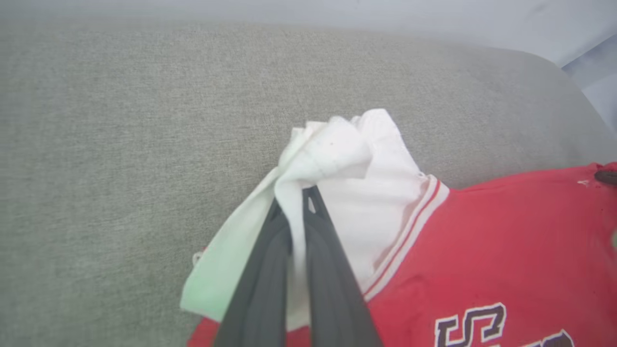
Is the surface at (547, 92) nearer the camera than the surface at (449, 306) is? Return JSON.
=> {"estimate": false}
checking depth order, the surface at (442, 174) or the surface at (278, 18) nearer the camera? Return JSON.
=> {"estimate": "surface at (442, 174)"}
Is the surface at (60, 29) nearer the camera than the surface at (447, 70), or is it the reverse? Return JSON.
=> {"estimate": "surface at (60, 29)"}
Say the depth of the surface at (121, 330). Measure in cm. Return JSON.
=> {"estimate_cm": 11.7}
